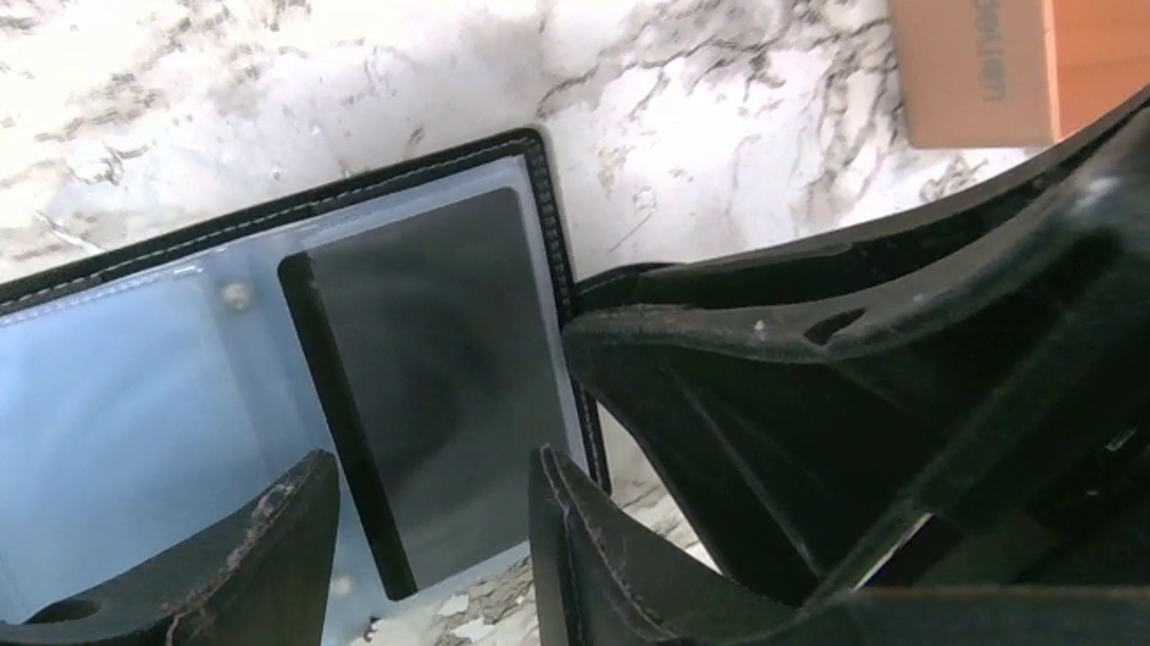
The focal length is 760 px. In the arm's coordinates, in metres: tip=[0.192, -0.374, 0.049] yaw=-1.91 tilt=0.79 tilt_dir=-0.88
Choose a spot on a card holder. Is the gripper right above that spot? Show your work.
Card holder: pixel (25, 430)
Where the gripper would land: (392, 436)
Offset right in the picture ≈ -0.069 m
Offset up in the picture ≈ 0.010 m
Picture right, in the arm's axes = (cos(yaw), sin(yaw)) = (cos(-1.91), sin(-1.91)) = (-0.333, -0.943)
Picture up, in the arm's axes = (-sin(yaw), cos(yaw)) = (0.943, -0.333)
Move = offset right × picture right + offset up × picture up = -0.069 × (-0.333, -0.943) + 0.010 × (0.943, -0.333) = (0.032, 0.062) m
Goal = tip + move = (0.192, -0.374) + (0.032, 0.062) = (0.224, -0.312) m
Distance to move = √(0.032² + 0.062²) = 0.070 m
Lined up (within 0.02 m)? 0.070 ≥ 0.02, so no
